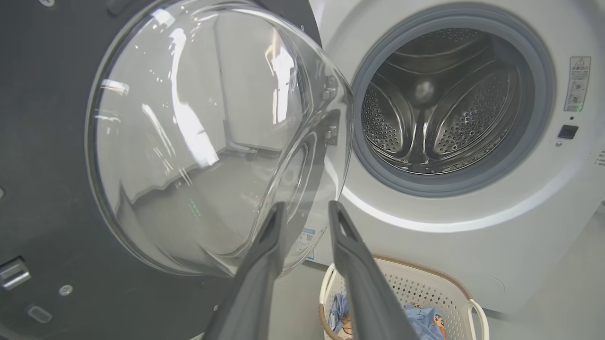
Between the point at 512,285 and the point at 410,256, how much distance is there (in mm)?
221

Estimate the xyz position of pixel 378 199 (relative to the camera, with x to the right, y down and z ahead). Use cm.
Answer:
(17.5, 4.6, 54.0)

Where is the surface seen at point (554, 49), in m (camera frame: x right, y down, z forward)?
(0.367, -0.190, 0.318)

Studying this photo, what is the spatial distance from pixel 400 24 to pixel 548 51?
0.215 m

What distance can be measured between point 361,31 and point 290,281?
1.998 feet

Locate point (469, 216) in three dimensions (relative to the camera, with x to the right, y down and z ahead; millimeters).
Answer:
(348, 78, 483)

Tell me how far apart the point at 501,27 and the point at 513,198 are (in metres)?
0.306

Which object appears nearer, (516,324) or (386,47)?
(386,47)

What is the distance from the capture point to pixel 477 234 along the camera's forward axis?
47.6 cm

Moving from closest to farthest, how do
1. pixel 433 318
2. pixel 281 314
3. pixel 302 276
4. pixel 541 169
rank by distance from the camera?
pixel 541 169
pixel 433 318
pixel 281 314
pixel 302 276

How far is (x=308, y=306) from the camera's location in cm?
59.4

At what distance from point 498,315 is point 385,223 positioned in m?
0.387

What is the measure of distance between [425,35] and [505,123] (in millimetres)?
208

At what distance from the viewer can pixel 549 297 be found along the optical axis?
60.2 cm

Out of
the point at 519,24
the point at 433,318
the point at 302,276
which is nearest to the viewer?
the point at 519,24

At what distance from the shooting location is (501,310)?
538mm

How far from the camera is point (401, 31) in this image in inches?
14.39

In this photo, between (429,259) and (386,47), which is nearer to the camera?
(386,47)

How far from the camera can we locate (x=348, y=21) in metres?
0.371

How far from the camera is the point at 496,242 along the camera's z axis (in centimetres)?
46.7

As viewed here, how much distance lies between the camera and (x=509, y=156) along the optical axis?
0.413 metres

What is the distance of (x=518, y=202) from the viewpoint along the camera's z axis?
435 millimetres

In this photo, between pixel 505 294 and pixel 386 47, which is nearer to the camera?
pixel 386 47
